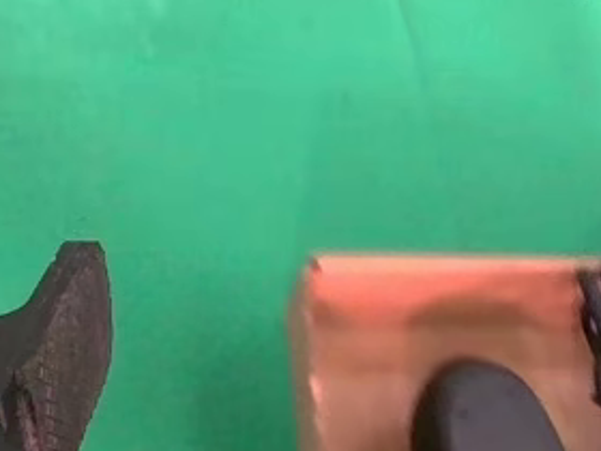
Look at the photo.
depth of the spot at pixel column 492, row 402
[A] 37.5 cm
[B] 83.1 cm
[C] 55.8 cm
A
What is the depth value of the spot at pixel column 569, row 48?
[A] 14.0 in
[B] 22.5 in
B
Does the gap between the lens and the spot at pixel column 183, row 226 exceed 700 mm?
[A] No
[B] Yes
A
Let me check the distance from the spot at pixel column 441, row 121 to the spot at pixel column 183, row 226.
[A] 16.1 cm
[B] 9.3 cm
A
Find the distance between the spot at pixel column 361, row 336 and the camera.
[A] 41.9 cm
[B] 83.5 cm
A
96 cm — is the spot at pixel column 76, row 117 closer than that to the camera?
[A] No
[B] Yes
B
